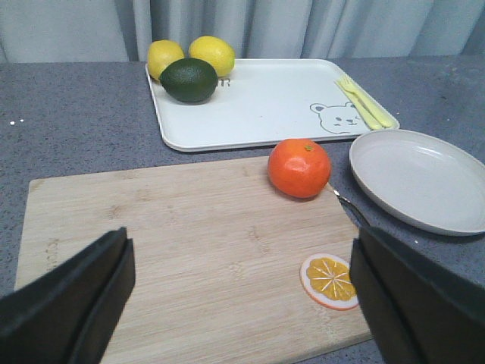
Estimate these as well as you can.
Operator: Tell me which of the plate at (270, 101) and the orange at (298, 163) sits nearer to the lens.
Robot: The orange
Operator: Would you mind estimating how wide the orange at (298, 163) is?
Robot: 6.9 centimetres
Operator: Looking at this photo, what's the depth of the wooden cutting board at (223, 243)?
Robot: 36.1 centimetres
